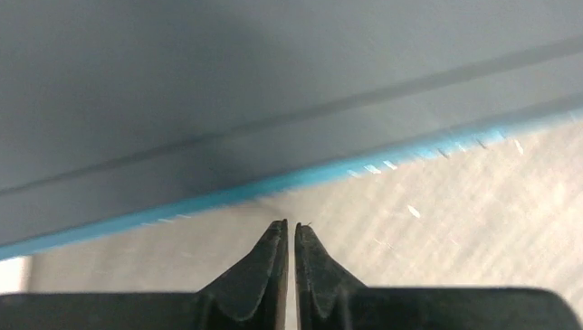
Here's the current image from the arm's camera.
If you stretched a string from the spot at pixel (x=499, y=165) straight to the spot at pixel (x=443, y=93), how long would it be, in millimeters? 74 mm
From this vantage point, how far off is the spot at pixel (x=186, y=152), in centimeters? 10.9 cm
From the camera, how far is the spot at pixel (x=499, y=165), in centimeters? 16.1 cm
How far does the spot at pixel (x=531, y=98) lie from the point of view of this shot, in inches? 4.2 in
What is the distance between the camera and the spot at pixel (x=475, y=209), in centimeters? 16.8 cm
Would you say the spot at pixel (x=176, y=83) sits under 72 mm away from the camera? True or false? false
